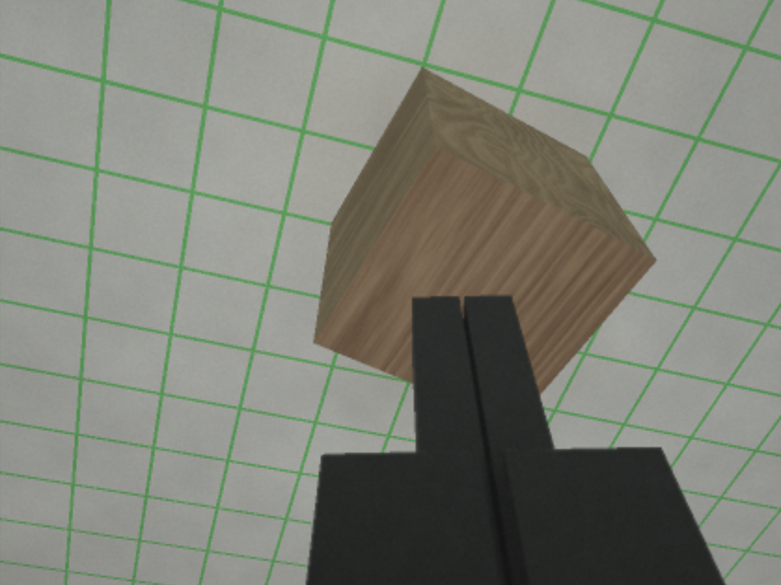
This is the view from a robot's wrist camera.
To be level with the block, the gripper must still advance 0.020 metres.
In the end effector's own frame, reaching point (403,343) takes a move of 0.009 metres left, 0.020 metres down and 0.020 metres forward.
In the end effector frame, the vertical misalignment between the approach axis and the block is 0.006 metres up.
